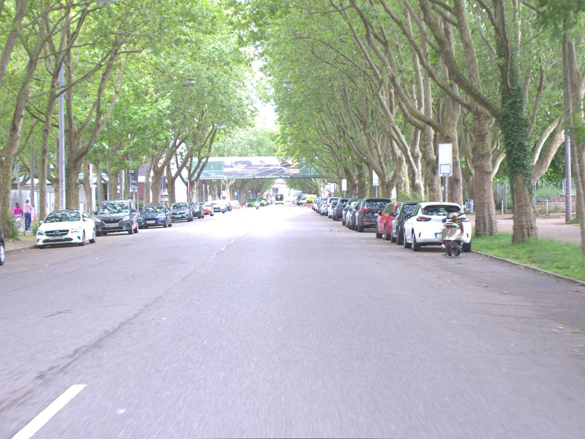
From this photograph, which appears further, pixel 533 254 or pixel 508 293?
pixel 533 254

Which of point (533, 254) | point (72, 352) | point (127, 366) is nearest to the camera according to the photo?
point (127, 366)

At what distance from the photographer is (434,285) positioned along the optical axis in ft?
74.5

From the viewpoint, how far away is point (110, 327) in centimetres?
1491

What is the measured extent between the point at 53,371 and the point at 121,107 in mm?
69448

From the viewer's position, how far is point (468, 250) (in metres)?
32.7

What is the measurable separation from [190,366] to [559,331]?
5.38m

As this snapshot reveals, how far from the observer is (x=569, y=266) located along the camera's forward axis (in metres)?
27.4

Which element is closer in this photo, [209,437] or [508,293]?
[209,437]

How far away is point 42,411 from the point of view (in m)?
8.83

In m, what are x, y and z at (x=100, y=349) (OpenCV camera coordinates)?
(-1.92, 1.29, 12.55)

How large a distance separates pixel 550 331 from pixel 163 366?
5.48m

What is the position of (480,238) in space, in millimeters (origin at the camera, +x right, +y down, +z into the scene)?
(5478, 541, 36559)

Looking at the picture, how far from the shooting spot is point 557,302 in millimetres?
19188

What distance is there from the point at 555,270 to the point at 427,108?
34285 millimetres

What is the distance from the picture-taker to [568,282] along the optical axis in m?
23.9

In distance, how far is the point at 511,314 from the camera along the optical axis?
17.1m

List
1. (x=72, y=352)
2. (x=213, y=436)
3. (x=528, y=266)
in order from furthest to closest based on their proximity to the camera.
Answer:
(x=528, y=266)
(x=72, y=352)
(x=213, y=436)

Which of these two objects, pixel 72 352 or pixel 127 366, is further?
pixel 72 352

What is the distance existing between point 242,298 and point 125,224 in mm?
42384

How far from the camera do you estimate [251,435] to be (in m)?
8.00

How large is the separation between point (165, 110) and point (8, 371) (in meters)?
67.8

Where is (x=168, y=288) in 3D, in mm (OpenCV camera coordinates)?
(-2090, 1154, 21090)
